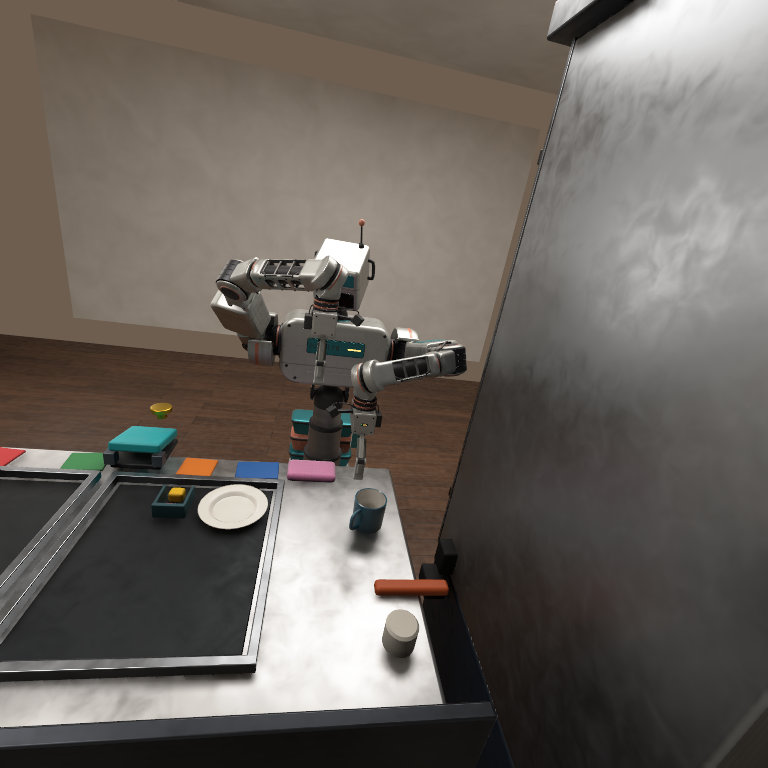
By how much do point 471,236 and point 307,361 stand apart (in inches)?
173.24

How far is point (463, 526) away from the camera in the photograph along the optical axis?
1.37 metres

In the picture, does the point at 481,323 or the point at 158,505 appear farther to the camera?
the point at 481,323

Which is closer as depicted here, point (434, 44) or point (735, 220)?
point (735, 220)

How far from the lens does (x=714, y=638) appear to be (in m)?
0.53

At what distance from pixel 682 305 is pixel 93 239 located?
5.82 meters

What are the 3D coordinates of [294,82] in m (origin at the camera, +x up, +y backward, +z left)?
(3.261, -4.336, 0.968)

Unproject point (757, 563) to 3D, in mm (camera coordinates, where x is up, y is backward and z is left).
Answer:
(-219, -490, -456)

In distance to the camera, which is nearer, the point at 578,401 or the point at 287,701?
the point at 287,701

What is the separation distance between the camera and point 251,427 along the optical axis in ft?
10.80

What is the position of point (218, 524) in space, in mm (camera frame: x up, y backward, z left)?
(-360, -1027, 424)

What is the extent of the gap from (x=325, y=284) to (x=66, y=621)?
2.821 feet

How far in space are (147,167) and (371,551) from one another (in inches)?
203.17

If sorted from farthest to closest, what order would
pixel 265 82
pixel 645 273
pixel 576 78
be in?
pixel 265 82
pixel 576 78
pixel 645 273

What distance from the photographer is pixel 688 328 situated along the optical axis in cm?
61.0

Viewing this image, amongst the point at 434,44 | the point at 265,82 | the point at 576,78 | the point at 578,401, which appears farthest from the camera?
the point at 265,82

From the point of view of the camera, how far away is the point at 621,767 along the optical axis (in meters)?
0.66

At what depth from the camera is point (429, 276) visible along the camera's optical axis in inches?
211.12

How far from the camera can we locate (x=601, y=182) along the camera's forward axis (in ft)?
2.74

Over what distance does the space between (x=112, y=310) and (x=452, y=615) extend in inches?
213.53

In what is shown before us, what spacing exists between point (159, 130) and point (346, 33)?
2479mm

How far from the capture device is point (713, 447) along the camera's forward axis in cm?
55.6

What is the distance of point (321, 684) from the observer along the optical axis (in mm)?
741
